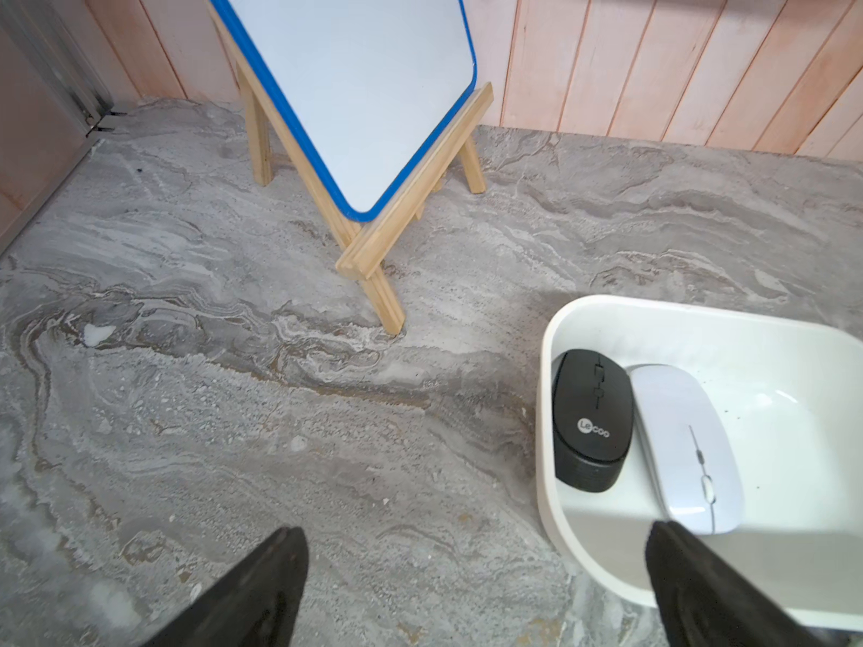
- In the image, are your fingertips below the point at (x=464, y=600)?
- No.
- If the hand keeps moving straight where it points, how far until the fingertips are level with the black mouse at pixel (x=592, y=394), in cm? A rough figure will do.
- About 14 centimeters along the axis.
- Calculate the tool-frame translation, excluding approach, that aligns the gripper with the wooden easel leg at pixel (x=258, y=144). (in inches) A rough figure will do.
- Move the gripper 8 inches to the left and 3 inches up.
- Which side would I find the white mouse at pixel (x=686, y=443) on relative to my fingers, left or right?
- I'd say right.
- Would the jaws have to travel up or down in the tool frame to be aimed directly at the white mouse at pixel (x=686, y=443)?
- For pointing at the white mouse at pixel (x=686, y=443), the required vertical shift in the end effector's frame is down.
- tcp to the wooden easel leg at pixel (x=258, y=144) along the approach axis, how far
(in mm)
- 292 millimeters from the fingertips.
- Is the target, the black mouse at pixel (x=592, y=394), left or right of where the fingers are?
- For the black mouse at pixel (x=592, y=394), it's right.
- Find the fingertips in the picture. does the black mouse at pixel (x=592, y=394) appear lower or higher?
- In the picture, the black mouse at pixel (x=592, y=394) appears higher than the fingertips.
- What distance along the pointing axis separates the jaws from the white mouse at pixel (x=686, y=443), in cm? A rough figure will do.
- Roughly 12 centimeters ahead of the tips.
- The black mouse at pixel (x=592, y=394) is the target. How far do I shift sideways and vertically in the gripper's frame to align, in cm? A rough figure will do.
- Aligning the claw with the black mouse at pixel (x=592, y=394) in gripper coordinates takes 8 centimeters to the right and 6 centimeters down.
